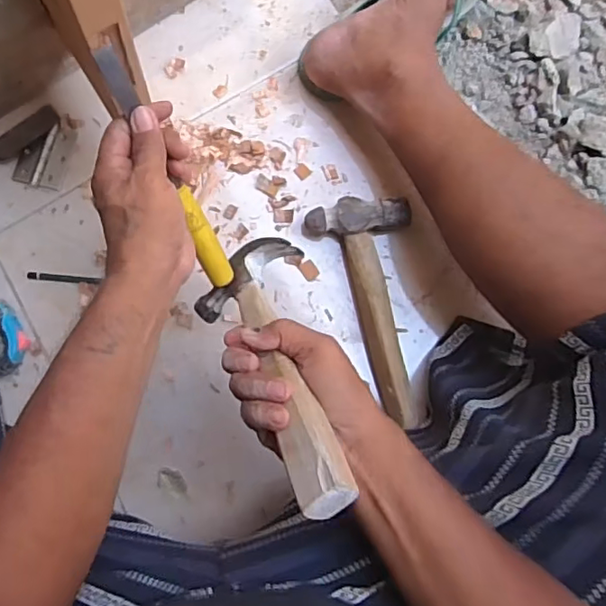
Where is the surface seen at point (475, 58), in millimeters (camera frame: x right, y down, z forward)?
(202, -293, 666)

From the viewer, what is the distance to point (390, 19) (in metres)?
0.564

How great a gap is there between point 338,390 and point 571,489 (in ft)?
0.584

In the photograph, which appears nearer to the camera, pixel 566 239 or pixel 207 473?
pixel 566 239

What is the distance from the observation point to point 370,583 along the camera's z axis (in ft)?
1.549

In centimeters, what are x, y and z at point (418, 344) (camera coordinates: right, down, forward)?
(11.9, 4.0, 63.2)

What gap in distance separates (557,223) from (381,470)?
9.78 inches

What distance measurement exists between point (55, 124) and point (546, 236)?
52.6cm

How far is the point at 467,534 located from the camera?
424 millimetres

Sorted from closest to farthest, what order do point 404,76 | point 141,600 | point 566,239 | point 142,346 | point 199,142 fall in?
point 142,346, point 141,600, point 566,239, point 404,76, point 199,142

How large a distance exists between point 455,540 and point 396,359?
0.689 ft

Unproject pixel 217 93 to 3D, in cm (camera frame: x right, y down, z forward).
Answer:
(-10.3, -25.1, 63.6)

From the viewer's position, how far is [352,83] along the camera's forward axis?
58.5 centimetres

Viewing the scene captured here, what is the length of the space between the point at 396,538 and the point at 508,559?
0.071 meters

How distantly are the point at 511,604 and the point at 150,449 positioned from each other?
0.351 m

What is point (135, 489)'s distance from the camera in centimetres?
58.4

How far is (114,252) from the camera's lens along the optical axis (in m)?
0.385

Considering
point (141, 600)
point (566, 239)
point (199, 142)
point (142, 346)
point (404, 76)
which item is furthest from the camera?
point (199, 142)

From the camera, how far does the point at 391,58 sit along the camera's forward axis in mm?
559

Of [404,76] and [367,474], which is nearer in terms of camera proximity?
[367,474]

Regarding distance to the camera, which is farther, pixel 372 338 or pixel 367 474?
pixel 372 338

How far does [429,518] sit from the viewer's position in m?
0.426

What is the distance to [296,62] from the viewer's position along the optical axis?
2.117 ft
